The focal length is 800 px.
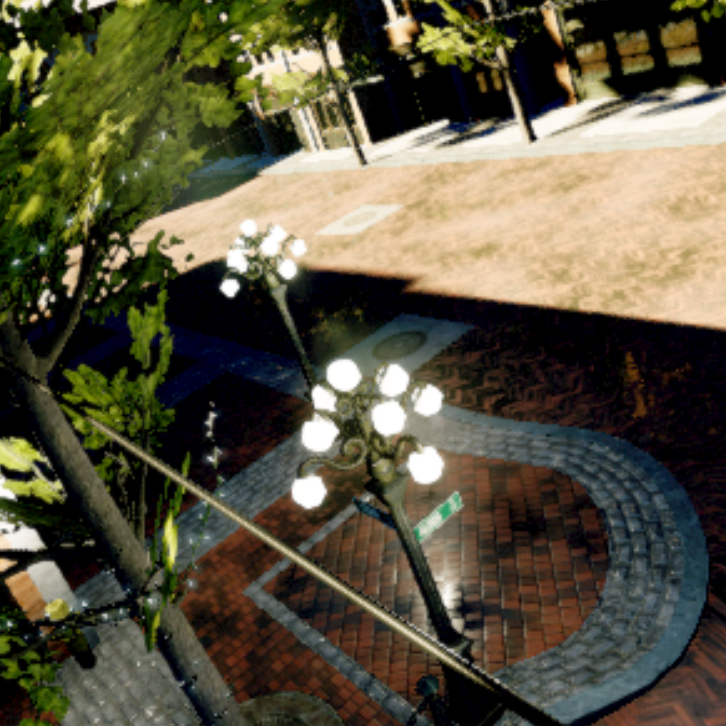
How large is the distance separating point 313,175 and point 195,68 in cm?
1347

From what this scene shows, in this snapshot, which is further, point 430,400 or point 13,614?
point 430,400

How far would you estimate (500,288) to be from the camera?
51.9ft

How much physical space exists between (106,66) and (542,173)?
62.5 feet

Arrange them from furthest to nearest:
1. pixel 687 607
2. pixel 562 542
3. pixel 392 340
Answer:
pixel 392 340, pixel 562 542, pixel 687 607

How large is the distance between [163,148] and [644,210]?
13.6m

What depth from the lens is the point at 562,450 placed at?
1058 cm

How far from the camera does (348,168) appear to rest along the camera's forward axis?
3039 cm

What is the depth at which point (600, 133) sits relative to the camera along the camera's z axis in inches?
885

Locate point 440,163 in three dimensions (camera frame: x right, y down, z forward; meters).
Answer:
(2.50, -6.73, 26.29)

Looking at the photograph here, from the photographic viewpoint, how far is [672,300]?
43.1ft

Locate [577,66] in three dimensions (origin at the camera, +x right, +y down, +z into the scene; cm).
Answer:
(690, -974, 2576)

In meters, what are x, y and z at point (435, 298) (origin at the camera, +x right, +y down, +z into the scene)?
(1.44, -1.40, 16.47)

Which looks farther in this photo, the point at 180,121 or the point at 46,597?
the point at 46,597

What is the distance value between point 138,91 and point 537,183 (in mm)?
17584

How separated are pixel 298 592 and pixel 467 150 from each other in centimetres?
1934

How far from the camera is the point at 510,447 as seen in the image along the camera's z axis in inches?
429

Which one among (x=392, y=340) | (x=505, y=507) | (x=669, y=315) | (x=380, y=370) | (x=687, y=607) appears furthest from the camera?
(x=392, y=340)

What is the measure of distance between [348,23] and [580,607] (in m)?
27.5

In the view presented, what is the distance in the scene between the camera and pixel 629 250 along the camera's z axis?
604 inches

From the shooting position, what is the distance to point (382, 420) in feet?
18.6

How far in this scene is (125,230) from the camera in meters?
5.50

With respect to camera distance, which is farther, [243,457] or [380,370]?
[243,457]
